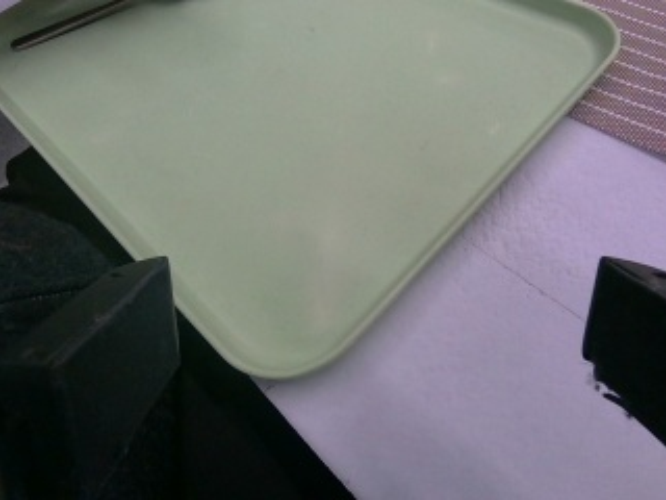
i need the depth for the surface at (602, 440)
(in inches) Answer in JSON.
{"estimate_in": 6.2}

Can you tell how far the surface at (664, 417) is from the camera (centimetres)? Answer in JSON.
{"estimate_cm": 7.6}

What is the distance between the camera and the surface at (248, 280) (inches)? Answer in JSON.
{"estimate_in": 8.2}

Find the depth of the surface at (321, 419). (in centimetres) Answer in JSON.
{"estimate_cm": 17.5}

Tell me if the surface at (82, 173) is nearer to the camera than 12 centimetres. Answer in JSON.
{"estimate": false}

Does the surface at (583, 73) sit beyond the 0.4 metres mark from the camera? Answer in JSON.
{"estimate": false}

